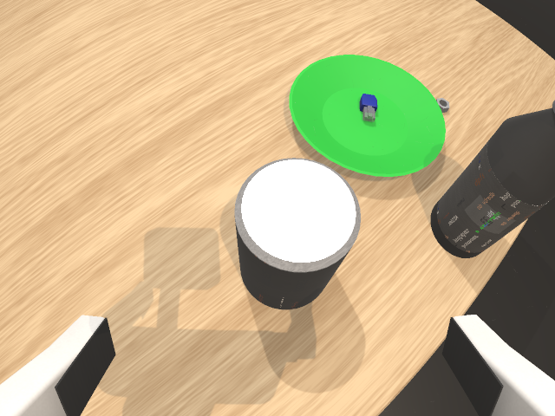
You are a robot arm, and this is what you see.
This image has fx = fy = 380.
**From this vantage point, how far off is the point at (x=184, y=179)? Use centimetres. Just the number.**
34.4

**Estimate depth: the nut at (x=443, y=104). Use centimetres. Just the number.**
41.0

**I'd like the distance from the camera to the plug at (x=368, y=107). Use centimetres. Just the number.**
38.0

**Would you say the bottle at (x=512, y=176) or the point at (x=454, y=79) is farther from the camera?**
point at (x=454, y=79)

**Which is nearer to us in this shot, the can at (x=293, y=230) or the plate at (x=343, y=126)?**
can

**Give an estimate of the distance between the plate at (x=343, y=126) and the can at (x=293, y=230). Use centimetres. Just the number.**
20.6

